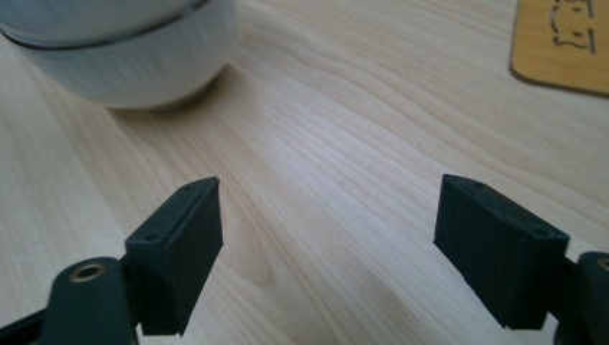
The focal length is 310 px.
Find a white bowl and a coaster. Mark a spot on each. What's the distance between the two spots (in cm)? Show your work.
White bowl: pixel (142, 71), depth: about 14.2 cm
Coaster: pixel (560, 33), depth: about 20.5 cm
Difference across the image: about 24.8 cm
Depth difference = 20.5 - 14.2 = 6.3 cm
Total distance = sqrt(difference across the image^2 + depth difference^2) = sqrt(24.8^2 + 6.3^2) = 25.6 cm
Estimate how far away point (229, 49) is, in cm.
17.1
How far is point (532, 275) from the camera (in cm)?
6.7
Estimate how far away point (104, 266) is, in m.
0.06
